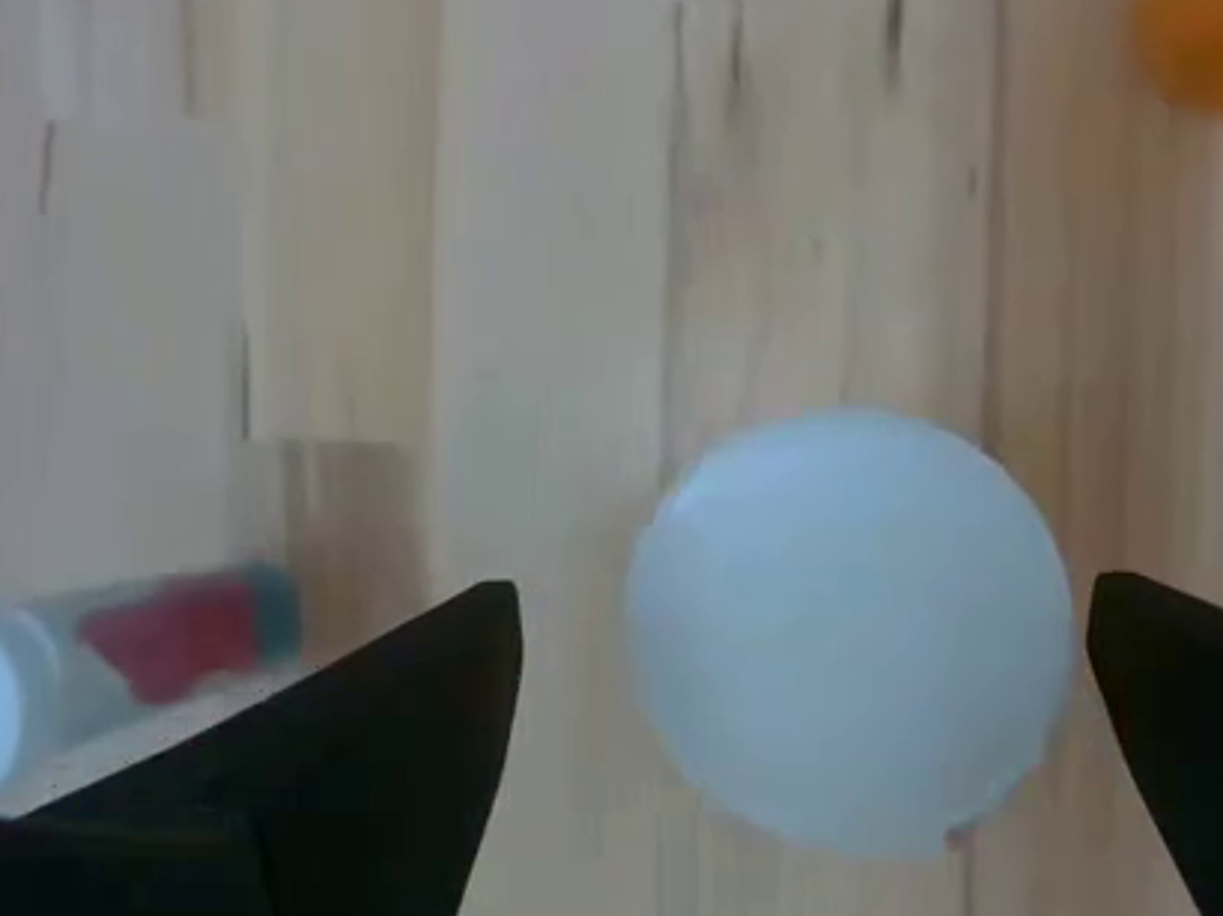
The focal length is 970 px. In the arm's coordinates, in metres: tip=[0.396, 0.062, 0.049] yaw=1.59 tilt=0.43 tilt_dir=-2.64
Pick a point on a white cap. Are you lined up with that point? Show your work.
White cap: at (851, 631)
Where the gripper would land: (799, 620)
Offset right in the picture ≈ 0.008 m
Offset up in the picture ≈ 0.002 m
Picture right, in the arm's axes = (cos(yaw), sin(yaw)) = (cos(1.59), sin(1.59)) = (-0.019, 1.000)
Picture up, in the arm's axes = (-sin(yaw), cos(yaw)) = (-1.000, -0.019)
Move = offset right · picture right + offset up · picture up = 0.008 · (-0.019, 1.000) + 0.002 · (-1.000, -0.019) = (-0.002, 0.008) m
New position = tip + move = (0.396, 0.062) + (-0.002, 0.008) = (0.394, 0.070) m
Length of the move = √((-0.002)² + 0.008²) = 0.008 m
Lined up (within 0.02 m)? 0.008 < 0.02, so yes
